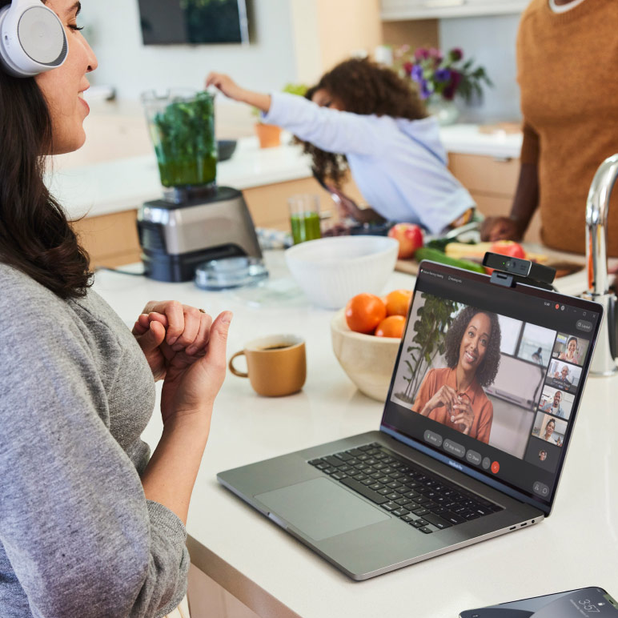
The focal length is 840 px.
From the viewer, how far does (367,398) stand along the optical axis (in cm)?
131

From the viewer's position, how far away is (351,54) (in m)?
4.56

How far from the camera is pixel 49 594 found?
642mm

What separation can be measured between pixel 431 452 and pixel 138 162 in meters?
2.91

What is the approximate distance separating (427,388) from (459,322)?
10 centimetres

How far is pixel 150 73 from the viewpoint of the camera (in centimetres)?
610

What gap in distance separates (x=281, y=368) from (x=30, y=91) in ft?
2.25

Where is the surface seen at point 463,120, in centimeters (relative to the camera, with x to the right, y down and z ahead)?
(86, -105, 469)

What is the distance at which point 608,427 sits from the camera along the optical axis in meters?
1.15

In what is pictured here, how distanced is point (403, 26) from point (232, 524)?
4.17 m

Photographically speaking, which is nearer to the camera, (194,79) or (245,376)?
(245,376)

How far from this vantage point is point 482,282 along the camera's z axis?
3.33ft

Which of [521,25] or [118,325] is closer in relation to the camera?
[118,325]

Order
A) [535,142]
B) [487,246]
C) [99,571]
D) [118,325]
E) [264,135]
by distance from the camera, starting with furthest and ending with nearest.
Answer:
1. [264,135]
2. [535,142]
3. [487,246]
4. [118,325]
5. [99,571]

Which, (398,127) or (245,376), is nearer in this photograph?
(245,376)

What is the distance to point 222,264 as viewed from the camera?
6.53 ft

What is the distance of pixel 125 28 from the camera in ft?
20.5

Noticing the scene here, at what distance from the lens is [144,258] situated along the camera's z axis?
2116mm

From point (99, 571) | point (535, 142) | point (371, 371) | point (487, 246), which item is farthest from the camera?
point (535, 142)

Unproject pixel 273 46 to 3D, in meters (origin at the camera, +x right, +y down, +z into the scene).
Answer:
(-0.20, -1.50, 4.82)

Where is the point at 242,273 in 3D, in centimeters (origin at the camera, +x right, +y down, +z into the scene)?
(-16, -8, 197)

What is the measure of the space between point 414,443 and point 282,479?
0.18 m

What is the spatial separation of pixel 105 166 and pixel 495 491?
9.84 feet
